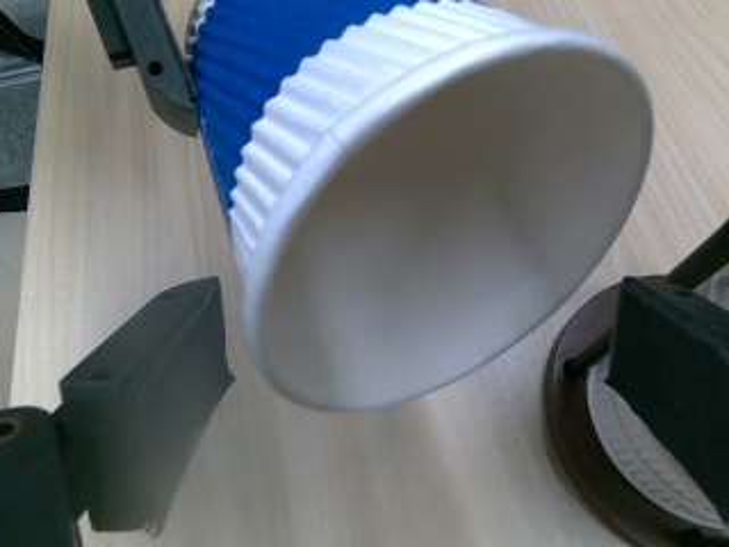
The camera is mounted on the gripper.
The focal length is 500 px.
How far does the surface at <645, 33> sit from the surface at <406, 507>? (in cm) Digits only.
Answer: 27.5
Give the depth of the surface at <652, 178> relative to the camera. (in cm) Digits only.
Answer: 23.0
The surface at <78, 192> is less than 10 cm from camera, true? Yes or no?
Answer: no
